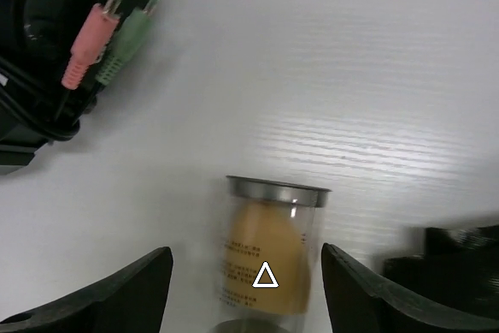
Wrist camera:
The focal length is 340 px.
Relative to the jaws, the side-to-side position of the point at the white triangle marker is 0.8 cm to the right.
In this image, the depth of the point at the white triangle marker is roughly 13.9 cm.
